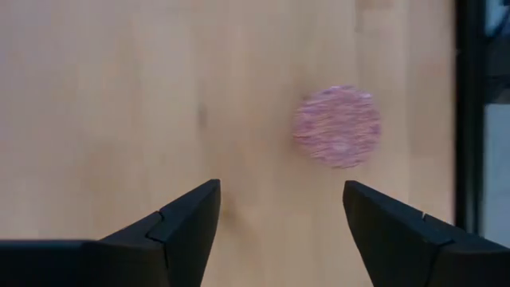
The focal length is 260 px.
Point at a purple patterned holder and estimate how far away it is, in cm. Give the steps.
Position in the image: (337, 120)
Endpoints: (294, 127), (380, 127)
Apparent span = 380 - 294 = 86 px
True span ~ 6.4 cm
Depth = focal length * true span / apparent span = 260 * 6.4 / 86 = 19.3 cm
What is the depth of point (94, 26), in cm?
20.5
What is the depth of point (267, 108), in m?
0.223
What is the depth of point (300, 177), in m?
0.232
